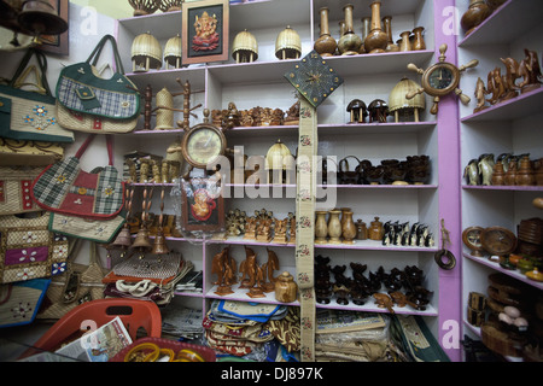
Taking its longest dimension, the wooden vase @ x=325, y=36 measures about 22 centimetres.
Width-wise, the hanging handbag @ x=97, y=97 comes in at 39 centimetres.
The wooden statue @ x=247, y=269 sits 130 centimetres from the camera.
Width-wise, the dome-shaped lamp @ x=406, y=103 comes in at 16 centimetres.
